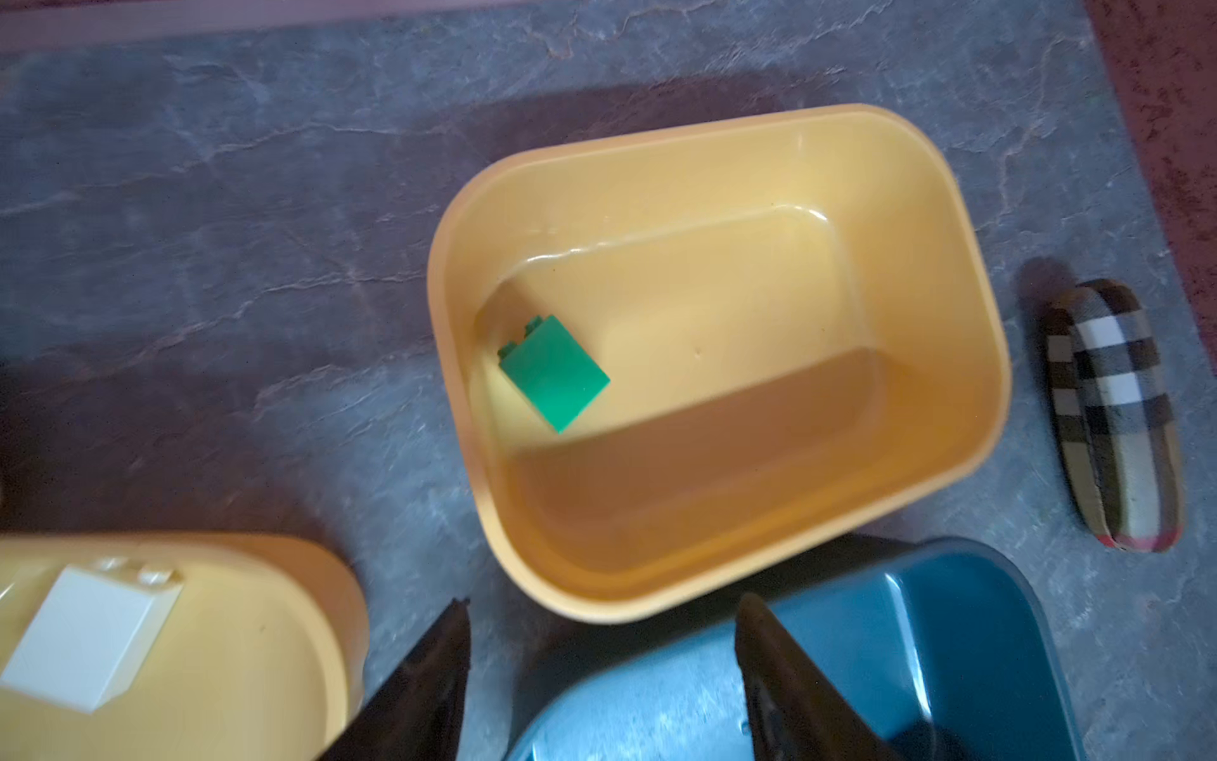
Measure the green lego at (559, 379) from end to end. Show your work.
True size ≈ 3.9 cm
Opposite edges: (523, 338), (585, 409)
Apparent size = √((585 - 523)² + (409 - 338)²) = 94 px
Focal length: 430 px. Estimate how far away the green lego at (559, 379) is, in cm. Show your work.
Distance from the camera = focal length · true size / apparent size = 430 · 3.9 / 94 = 17.8 cm
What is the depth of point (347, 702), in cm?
12.9
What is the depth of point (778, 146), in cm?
19.7
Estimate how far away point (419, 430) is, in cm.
20.2
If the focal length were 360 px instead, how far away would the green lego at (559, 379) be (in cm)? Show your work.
Distance from the camera = focal length · true size / apparent size = 360 · 3.9 / 94 = 14.9 cm
